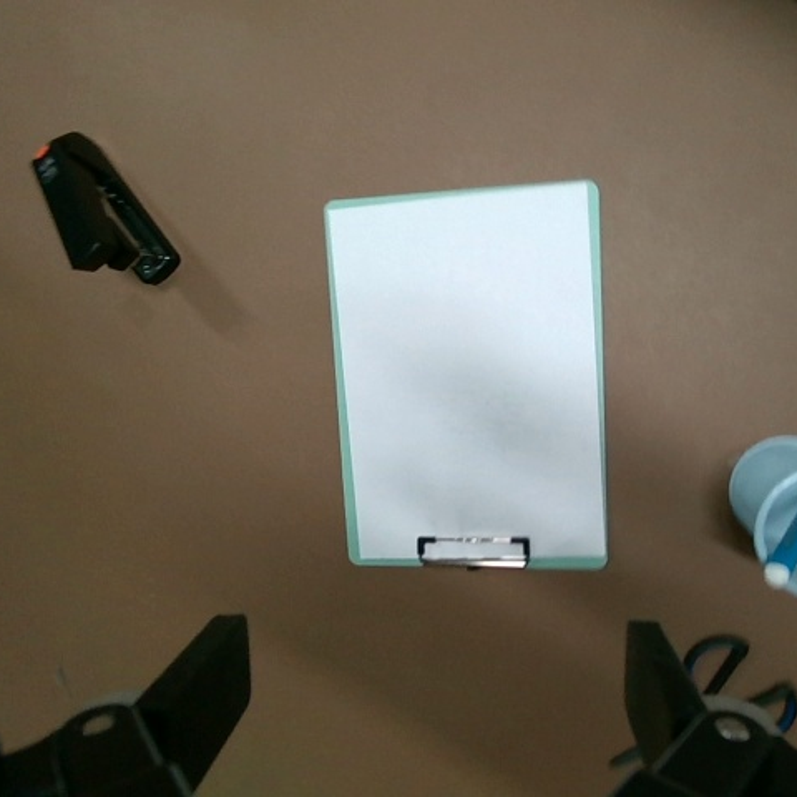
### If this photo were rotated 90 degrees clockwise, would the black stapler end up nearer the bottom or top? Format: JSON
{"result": "top"}

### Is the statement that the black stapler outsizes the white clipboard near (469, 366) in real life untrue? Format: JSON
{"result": "yes"}

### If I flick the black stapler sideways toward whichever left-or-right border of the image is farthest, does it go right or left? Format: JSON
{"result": "right"}

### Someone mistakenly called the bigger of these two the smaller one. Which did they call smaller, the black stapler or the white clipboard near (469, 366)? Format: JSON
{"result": "the white clipboard"}

